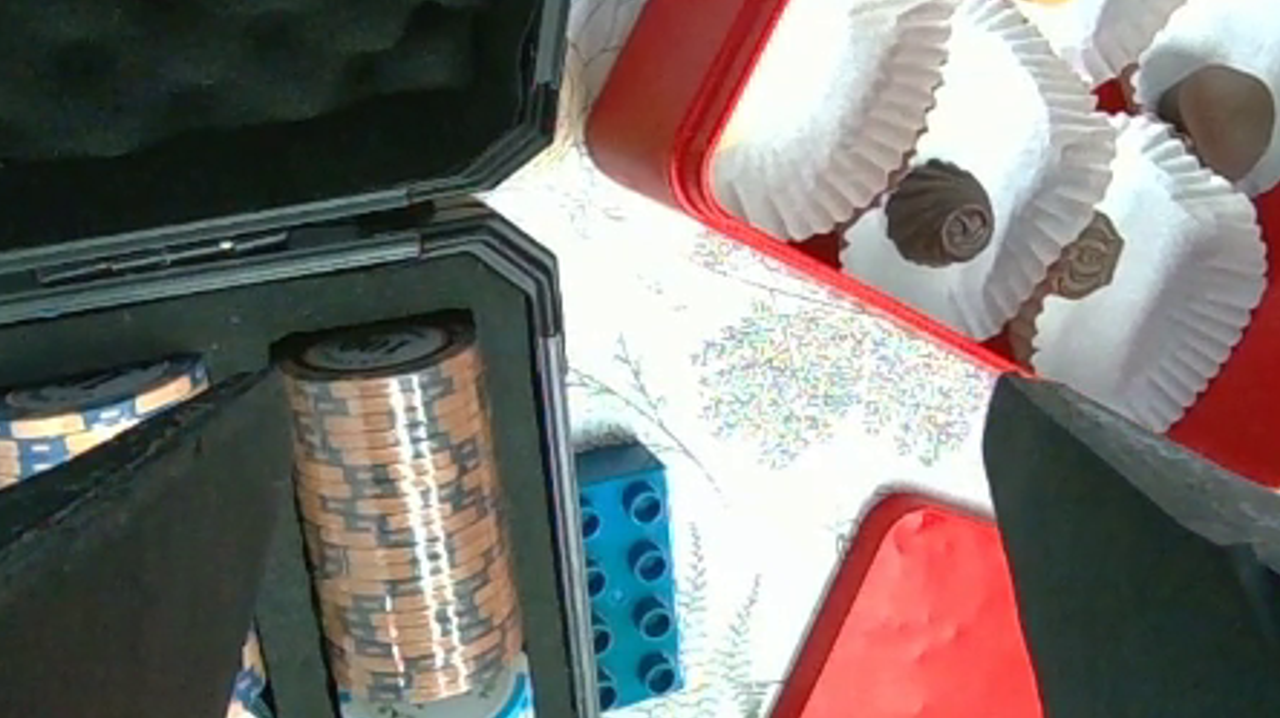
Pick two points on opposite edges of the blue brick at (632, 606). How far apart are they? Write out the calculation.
Physical span ≈ 6.5 cm
Endpoints: (619, 448), (641, 698)
Span in pixels = √((641 − 619)² + (698 − 448)²) = 251 px
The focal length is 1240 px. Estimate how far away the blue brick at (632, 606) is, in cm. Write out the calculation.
Depth = focal length × physical span ÷ span in pixels = 1240 × 6.5 ÷ 251 = 32.1 cm
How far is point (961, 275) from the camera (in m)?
0.343
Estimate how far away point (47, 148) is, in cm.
21.3
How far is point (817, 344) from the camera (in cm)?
33.8
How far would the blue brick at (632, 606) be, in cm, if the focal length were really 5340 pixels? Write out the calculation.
Depth = focal length × physical span ÷ span in pixels = 5340 × 6.5 ÷ 251 = 138.3 cm
